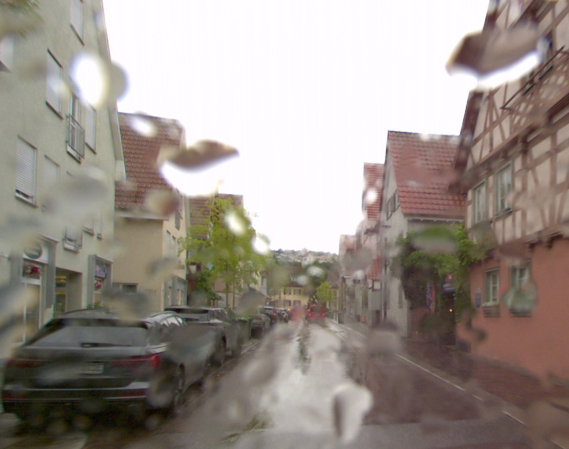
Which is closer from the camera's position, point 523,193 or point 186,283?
point 523,193

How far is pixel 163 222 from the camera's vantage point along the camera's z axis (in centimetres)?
2405

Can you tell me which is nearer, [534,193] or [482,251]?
[534,193]

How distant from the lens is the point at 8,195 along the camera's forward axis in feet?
39.3

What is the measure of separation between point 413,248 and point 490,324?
7.30 m

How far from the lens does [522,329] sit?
9.35 m

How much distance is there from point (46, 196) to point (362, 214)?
32.9m

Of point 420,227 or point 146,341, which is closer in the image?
point 146,341

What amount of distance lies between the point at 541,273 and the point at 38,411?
8.89 m

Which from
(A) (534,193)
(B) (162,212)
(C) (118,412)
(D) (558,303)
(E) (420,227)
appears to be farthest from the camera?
(B) (162,212)

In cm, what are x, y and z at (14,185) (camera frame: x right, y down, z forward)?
(-577, -71, 1226)

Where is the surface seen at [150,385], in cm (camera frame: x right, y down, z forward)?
(-158, 198, 584)

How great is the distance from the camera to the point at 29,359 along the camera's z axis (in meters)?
5.77

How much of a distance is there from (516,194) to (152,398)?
869cm

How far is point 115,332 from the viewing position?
592 centimetres

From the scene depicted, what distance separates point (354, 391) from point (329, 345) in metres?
10.0

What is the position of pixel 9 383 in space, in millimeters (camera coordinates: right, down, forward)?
(-2963, 1811, 5741)

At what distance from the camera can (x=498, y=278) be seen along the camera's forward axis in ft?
36.1

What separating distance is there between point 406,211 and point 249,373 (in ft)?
43.0

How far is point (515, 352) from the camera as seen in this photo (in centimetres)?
955

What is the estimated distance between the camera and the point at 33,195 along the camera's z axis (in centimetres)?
1322

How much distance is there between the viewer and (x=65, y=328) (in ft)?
19.4

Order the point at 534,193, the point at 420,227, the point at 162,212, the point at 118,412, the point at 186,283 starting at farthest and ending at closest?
the point at 186,283, the point at 162,212, the point at 420,227, the point at 534,193, the point at 118,412
